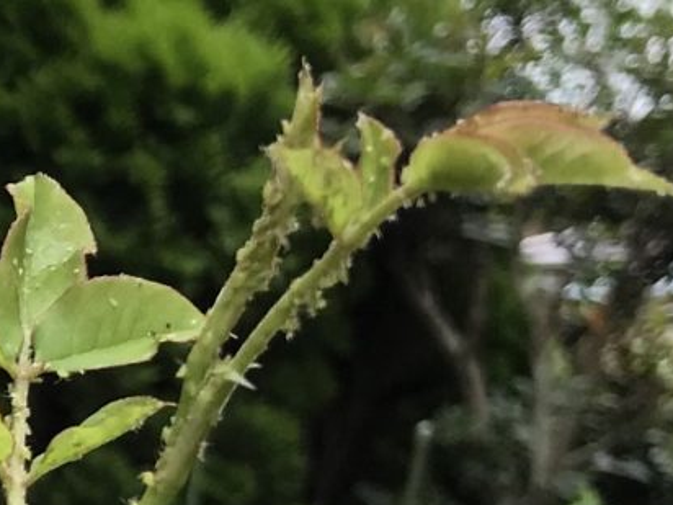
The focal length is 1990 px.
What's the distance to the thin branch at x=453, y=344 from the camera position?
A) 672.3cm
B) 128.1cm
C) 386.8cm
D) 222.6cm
C
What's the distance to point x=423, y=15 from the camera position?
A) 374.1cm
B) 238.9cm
A
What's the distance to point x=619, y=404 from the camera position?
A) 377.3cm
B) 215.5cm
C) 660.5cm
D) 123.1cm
A
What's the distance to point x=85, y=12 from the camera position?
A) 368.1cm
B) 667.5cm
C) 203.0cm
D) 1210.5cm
A
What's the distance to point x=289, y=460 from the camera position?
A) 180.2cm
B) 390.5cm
B
